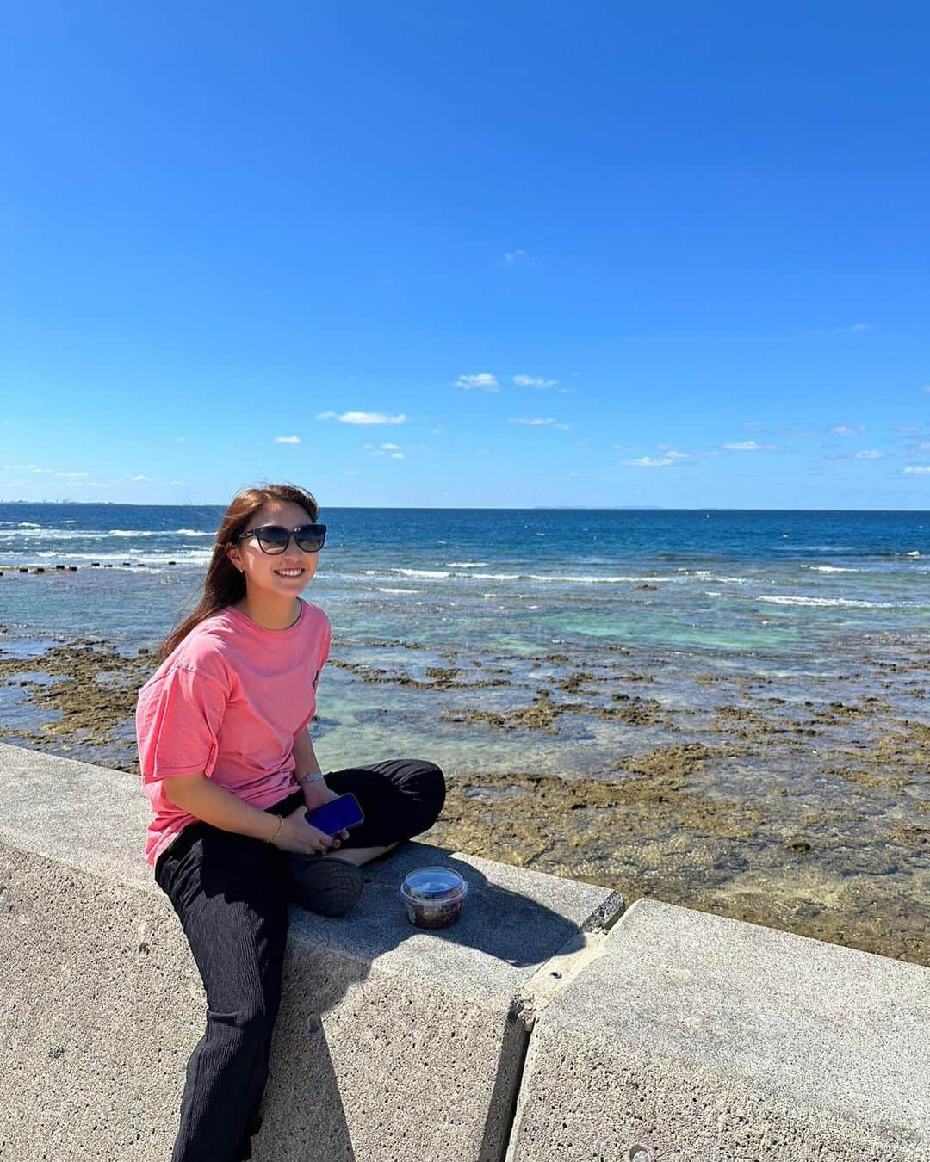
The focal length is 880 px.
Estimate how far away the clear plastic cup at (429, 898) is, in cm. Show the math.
Edges: (399, 891), (467, 891)
Physical size ≈ 18.3 cm
Apparent size = 467 − 399 = 68 px
Distance = focal length × physical size / apparent size = 880 × 18.3 / 68 = 236.8 cm
